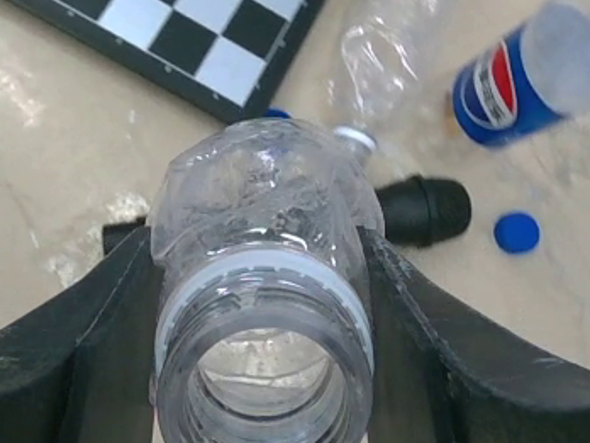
Guess how far the point at (x=92, y=36) is from the lens. Answer in m. No need to be exact. 0.41 m
In this image, which is closer: the point at (x=166, y=335) or the point at (x=17, y=58)? The point at (x=166, y=335)
Of the point at (x=178, y=50) and the point at (x=489, y=2), which one is farther from the camera? The point at (x=489, y=2)
